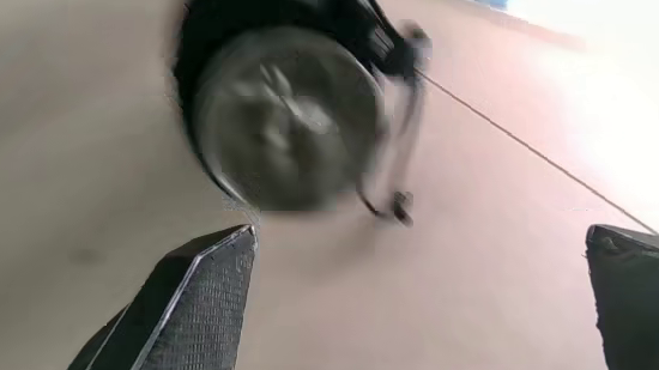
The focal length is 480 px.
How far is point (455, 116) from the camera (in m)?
0.273
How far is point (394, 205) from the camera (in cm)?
22.2
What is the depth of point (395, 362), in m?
0.177
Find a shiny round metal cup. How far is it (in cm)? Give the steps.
Location: (286, 120)
Edge pixels: (217, 184), (353, 57)
Size in the image = √((353 − 217)² + (184 − 57)²) = 186 px
Real size ≈ 5.0 cm
Depth = focal length × real size ÷ size in the image = 480 × 5.0 ÷ 186 = 12.9 cm
